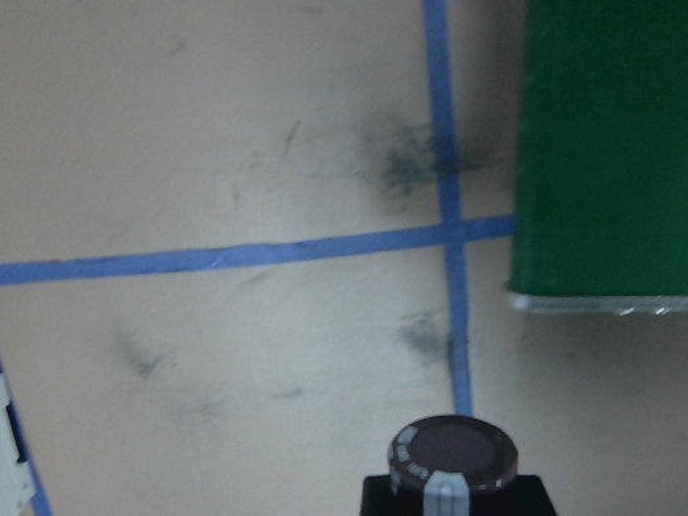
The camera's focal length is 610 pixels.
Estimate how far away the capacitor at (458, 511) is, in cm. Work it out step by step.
Actual span ≈ 2.6 cm
Edge pixels: (396, 511), (513, 511)
Apparent span = 513 − 396 = 117 px
Depth = focal length × actual span ÷ apparent span = 610 × 2.6 ÷ 117 = 13.6 cm
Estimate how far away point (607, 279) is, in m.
0.222
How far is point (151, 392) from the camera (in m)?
0.321
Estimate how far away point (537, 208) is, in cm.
21.6
